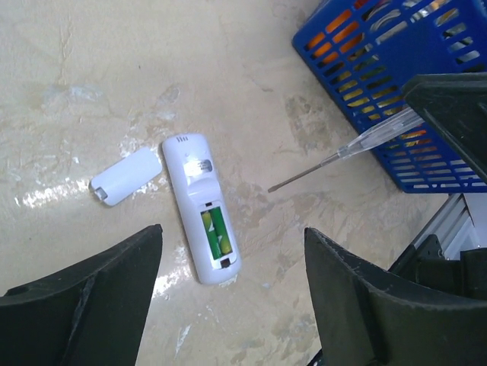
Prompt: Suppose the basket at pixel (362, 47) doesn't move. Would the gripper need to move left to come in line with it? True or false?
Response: false

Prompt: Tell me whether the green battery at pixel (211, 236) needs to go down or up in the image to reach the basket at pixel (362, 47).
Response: up

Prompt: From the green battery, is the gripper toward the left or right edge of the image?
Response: right

